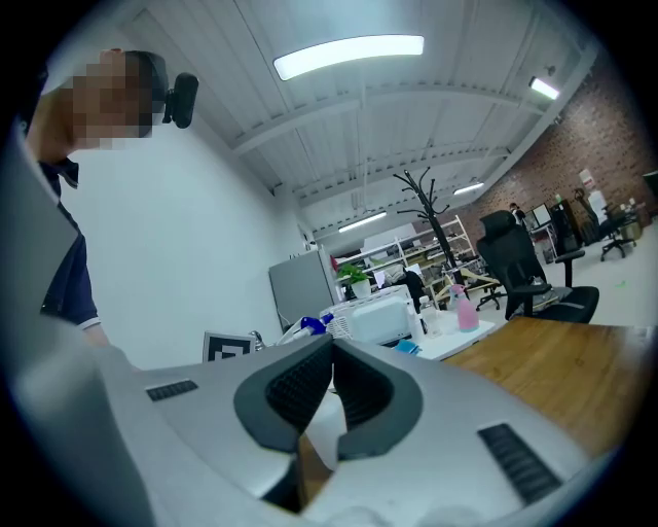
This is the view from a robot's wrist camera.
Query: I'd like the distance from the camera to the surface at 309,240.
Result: around 8.2 feet
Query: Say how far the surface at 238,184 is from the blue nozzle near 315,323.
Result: around 5.2 feet
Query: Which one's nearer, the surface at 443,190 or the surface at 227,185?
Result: the surface at 227,185
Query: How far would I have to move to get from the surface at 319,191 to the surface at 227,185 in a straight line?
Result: around 5.9 feet
